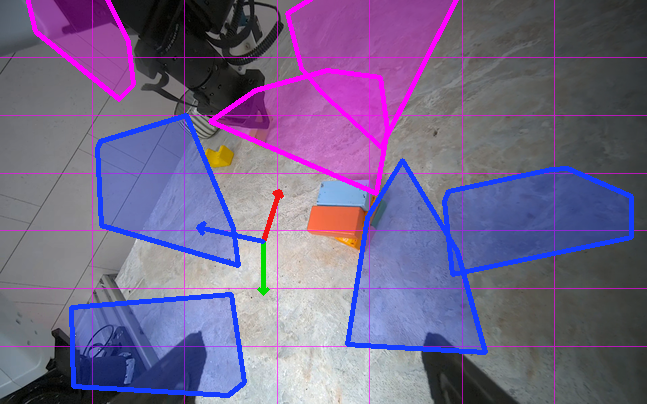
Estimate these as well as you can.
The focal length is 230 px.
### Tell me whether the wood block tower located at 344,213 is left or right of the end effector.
Right

